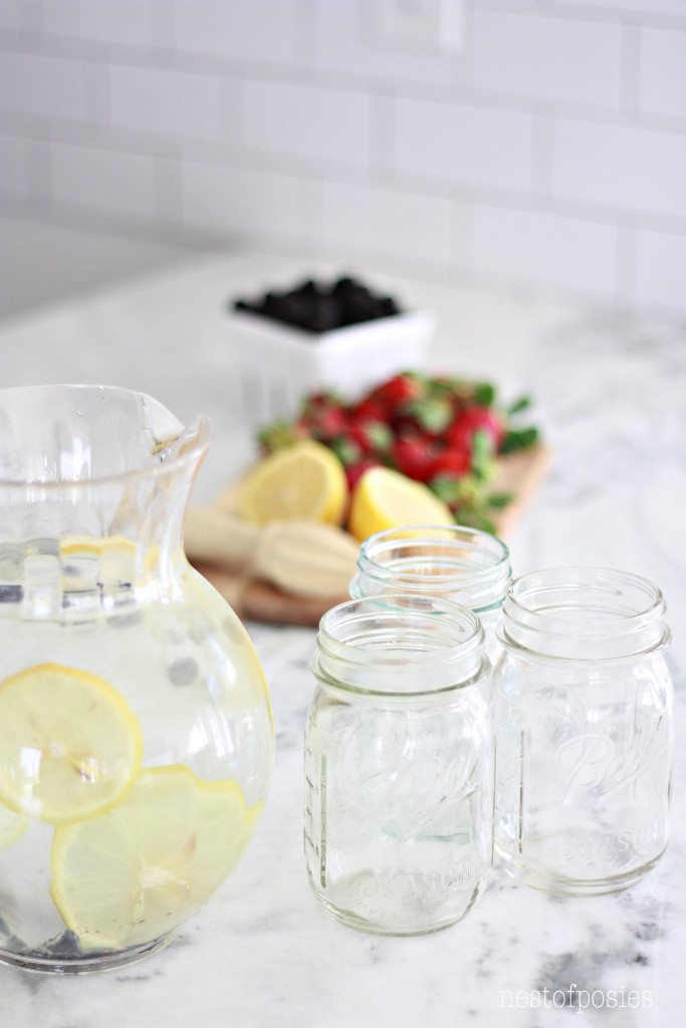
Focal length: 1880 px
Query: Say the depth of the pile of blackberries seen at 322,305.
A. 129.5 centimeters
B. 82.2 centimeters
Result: A.
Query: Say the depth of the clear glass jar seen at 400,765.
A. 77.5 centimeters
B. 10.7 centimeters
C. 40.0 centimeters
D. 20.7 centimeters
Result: A.
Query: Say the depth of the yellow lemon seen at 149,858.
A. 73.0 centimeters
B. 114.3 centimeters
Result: A.
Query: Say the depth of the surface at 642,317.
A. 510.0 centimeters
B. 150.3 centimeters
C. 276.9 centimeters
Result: B.
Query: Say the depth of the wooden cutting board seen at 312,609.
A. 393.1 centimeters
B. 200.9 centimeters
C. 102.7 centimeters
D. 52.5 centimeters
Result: C.
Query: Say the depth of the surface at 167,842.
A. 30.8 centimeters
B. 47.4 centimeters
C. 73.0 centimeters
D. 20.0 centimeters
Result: C.
